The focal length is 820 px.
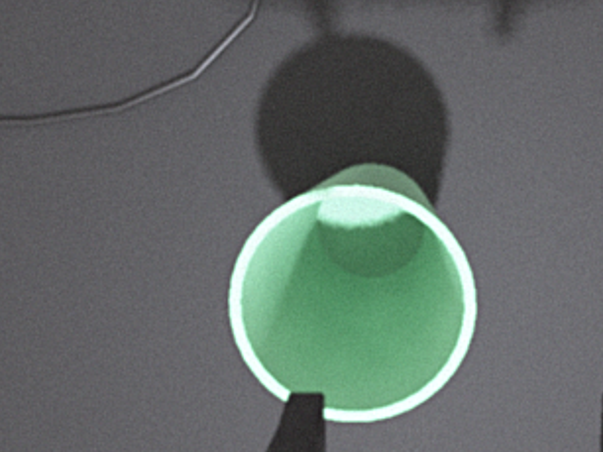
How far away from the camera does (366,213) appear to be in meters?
0.351

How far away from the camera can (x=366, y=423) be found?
37.9 centimetres

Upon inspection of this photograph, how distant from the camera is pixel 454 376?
36.8 cm

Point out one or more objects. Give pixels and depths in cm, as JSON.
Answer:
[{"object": "cup", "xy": [354, 295], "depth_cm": 34.0}]

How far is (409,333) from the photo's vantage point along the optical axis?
29.6cm

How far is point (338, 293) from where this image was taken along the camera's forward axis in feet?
1.105
